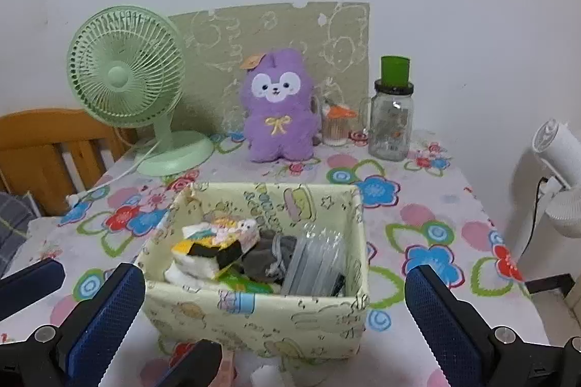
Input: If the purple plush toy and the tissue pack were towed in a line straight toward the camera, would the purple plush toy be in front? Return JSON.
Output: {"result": "no"}
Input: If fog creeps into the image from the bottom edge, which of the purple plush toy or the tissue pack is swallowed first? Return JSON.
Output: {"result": "the tissue pack"}
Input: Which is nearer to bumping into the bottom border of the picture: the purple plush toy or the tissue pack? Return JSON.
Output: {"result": "the tissue pack"}
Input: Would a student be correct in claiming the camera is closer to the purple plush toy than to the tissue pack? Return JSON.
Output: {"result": "no"}
